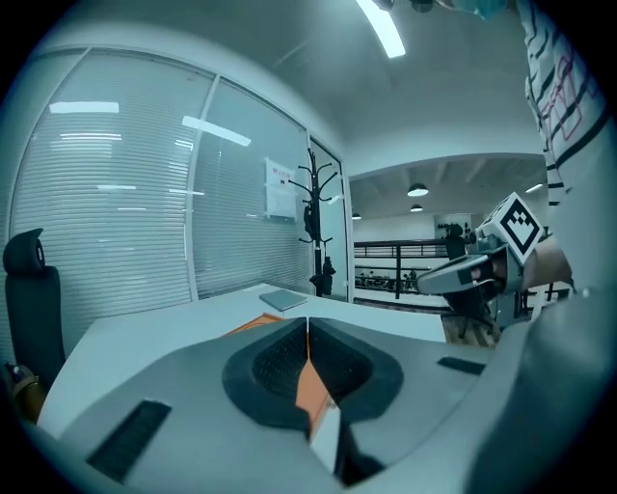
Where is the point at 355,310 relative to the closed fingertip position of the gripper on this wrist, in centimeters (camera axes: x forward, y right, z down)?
(43.8, 18.8, 20.6)

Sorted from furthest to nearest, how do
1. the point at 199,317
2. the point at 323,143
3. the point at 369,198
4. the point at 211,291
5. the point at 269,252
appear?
the point at 369,198 > the point at 323,143 > the point at 269,252 > the point at 211,291 > the point at 199,317

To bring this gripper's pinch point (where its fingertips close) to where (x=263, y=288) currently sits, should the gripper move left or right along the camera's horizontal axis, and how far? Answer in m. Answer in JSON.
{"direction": "left", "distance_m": 0.284}

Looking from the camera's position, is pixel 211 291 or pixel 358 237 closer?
pixel 211 291

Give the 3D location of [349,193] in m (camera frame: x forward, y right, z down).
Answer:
(2.353, 0.727, -0.907)

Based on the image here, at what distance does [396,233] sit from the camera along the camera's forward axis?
15.944 feet

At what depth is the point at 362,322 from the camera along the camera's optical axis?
1.479 ft

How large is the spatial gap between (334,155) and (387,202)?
3.012 m

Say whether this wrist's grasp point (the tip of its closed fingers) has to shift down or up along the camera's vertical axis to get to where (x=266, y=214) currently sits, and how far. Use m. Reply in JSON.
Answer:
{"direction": "up", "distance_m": 0.296}

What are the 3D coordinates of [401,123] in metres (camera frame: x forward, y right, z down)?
(1.698, 1.539, -1.996)

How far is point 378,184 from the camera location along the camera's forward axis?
3.299 metres

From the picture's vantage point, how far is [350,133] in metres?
2.252

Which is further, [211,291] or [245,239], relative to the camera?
[245,239]

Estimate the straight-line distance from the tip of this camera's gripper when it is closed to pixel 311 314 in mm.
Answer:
487

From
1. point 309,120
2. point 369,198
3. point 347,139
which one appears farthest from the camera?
point 369,198

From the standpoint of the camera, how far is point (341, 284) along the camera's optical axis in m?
2.214

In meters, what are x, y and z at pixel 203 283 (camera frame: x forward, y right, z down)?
(0.718, -0.587, 0.210)

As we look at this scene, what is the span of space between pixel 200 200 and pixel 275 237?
1.969ft

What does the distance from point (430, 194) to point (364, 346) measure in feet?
16.557

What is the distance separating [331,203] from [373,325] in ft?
5.986

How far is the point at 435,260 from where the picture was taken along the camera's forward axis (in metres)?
2.971

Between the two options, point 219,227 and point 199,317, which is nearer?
point 199,317

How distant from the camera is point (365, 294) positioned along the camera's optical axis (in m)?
2.481

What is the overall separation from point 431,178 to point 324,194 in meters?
2.902

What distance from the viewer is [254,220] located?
994 mm

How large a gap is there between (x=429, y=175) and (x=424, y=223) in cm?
267.2

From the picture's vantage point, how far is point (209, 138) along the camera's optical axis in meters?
0.702
